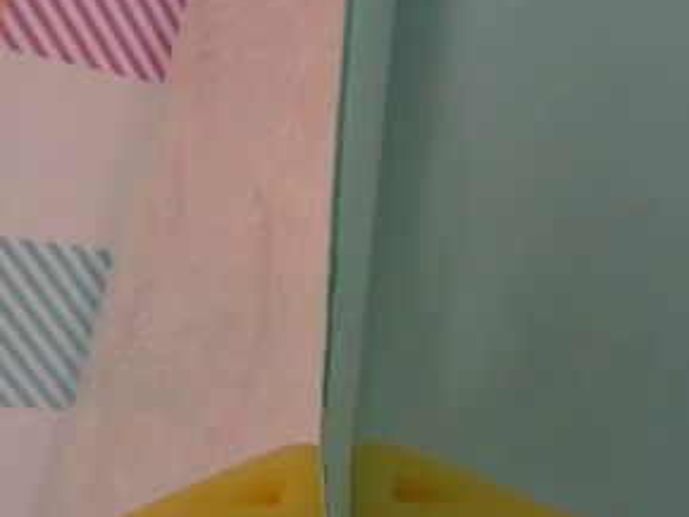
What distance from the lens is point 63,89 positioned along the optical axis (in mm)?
430

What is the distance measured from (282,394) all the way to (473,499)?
0.247 metres

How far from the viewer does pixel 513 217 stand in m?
0.130

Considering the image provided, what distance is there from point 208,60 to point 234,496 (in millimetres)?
345

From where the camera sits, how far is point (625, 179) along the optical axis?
0.140 meters

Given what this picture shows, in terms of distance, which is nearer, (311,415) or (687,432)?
(687,432)

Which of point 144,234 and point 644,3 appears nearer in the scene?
point 644,3

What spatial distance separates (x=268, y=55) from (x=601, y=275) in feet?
0.806

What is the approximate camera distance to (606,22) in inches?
5.40

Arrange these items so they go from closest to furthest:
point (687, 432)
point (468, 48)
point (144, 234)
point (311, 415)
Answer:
point (468, 48), point (687, 432), point (311, 415), point (144, 234)

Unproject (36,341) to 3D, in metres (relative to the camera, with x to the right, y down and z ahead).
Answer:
(-0.153, 0.041, 0.470)

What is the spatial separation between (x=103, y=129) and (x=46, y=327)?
10.4 centimetres

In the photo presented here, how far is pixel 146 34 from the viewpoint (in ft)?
1.441

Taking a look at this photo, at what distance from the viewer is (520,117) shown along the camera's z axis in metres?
0.131

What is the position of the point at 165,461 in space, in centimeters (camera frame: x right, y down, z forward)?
(-7.3, 8.1, 39.2)

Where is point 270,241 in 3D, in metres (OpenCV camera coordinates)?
(-0.027, -0.007, 0.344)

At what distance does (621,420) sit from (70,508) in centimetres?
38.7

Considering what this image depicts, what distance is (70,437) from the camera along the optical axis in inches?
18.98

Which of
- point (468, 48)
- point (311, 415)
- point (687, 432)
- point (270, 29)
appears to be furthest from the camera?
point (270, 29)

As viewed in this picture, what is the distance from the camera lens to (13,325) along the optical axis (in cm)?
46.1

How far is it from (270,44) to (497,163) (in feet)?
0.815

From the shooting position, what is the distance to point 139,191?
17.65 inches
